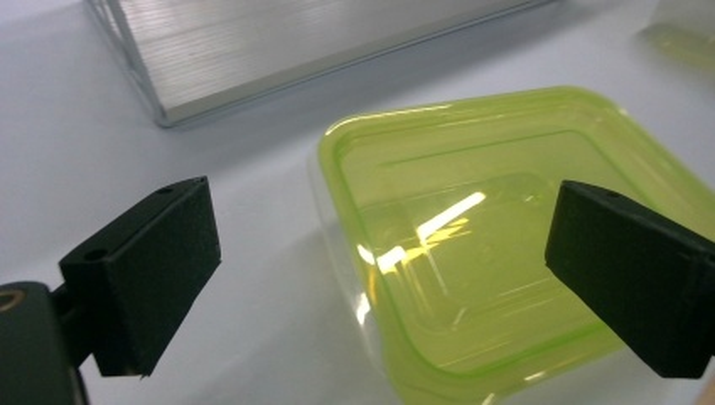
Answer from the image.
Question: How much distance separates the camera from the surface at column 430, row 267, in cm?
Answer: Depth: 16.5 centimetres.

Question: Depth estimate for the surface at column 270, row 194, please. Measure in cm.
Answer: The camera is 18.3 centimetres from the surface at column 270, row 194.

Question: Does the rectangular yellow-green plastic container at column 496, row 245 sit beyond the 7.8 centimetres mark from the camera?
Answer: Yes.

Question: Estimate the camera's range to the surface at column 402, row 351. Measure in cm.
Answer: Close to 12.7 centimetres.

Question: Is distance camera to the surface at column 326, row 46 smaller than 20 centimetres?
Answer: No.

